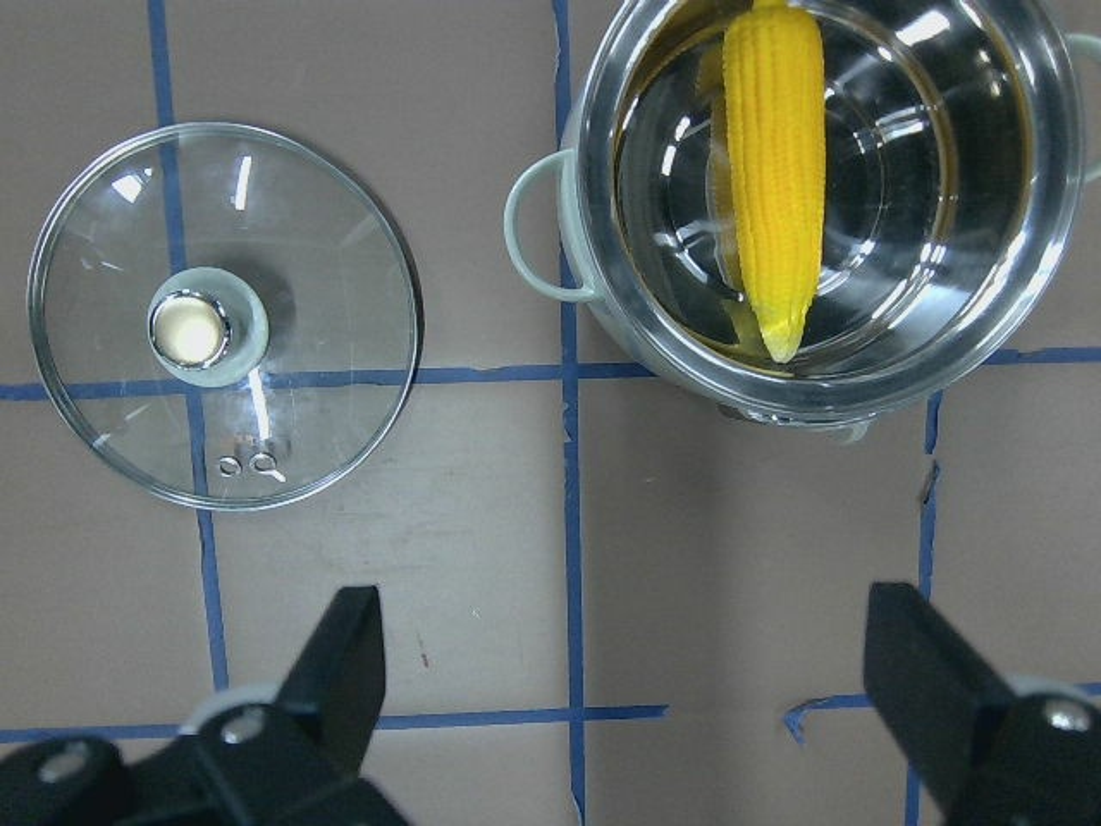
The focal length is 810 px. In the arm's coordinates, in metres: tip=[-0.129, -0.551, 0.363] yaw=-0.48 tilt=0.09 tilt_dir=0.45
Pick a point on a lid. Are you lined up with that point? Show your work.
Lid: at (327, 310)
Where the gripper would land: (564, 396)
Offset right in the image ≈ -0.147 m
Offset up in the image ≈ 0.058 m
Image right, in the arm's axes = (cos(yaw), sin(yaw)) = (cos(-0.48), sin(-0.48)) = (0.887, -0.462)
Image up, in the arm's axes = (-sin(yaw), cos(yaw)) = (0.462, 0.887)
Move = offset right * image right + offset up * image up = -0.147 * (0.887, -0.462) + 0.058 * (0.462, 0.887) = (-0.104, 0.119) m
Goal = tip + move = (-0.129, -0.551) + (-0.104, 0.119) = (-0.233, -0.432) m
Distance to move = sqrt((-0.104)^2 + 0.119^2) = 0.158 m
Lined up (within 0.02 m)? 0.158 >= 0.02, so no
